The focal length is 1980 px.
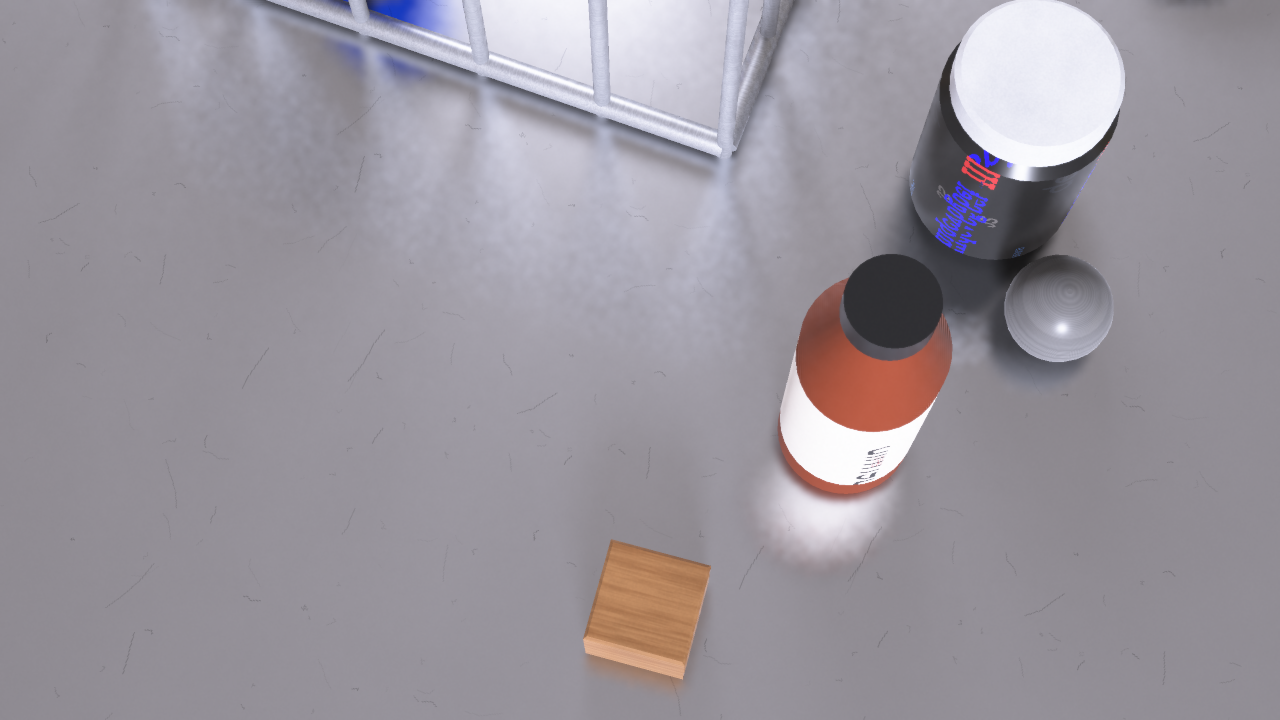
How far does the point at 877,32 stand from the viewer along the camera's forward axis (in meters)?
0.789

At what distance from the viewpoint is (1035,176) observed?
0.677 metres

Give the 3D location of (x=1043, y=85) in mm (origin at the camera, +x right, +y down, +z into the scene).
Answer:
(136, -92, 666)

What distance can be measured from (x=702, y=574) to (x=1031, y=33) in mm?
217

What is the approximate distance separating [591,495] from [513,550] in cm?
3.5

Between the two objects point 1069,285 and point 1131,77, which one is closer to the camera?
point 1069,285

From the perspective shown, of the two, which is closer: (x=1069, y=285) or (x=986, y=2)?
(x=1069, y=285)

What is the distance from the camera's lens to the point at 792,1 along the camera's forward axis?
783mm

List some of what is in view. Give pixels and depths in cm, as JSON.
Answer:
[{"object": "ball", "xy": [1059, 308], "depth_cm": 71.5}, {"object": "jar", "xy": [1016, 127], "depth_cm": 66.2}]

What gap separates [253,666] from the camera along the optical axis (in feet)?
2.353

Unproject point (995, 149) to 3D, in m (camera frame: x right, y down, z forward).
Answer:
(0.120, -0.071, 0.668)

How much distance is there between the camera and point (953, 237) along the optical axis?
0.746 meters

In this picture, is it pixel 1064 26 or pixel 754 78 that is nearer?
pixel 1064 26

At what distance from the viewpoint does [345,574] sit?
0.727m

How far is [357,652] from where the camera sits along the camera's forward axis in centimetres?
71.9

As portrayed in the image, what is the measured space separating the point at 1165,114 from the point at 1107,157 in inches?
1.19

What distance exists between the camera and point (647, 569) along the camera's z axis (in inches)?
27.18

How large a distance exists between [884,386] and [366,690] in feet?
0.750
